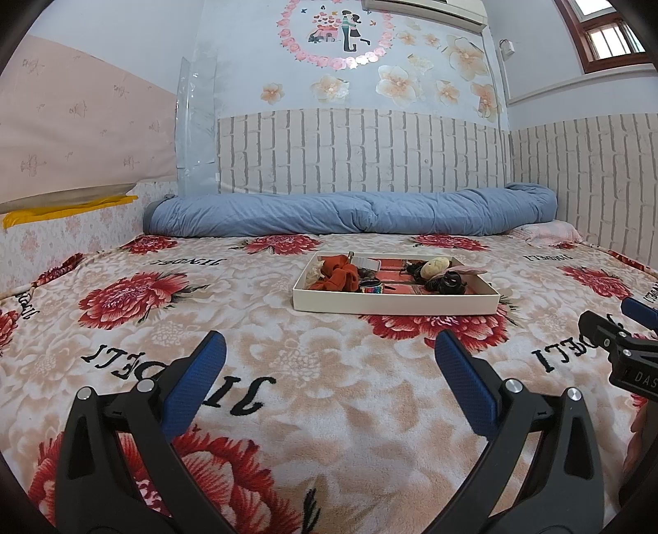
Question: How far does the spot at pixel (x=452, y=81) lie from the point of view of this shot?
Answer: The depth is 114.4cm.

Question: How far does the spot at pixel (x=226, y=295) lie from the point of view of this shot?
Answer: The depth is 42.6cm.

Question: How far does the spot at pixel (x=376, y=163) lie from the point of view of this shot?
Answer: The depth is 131.1cm.

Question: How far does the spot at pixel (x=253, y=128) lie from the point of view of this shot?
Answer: The depth is 123.9cm.

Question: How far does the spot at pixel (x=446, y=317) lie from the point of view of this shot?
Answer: The depth is 35.5cm.

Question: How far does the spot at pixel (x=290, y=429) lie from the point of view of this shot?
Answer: The depth is 17.6cm.

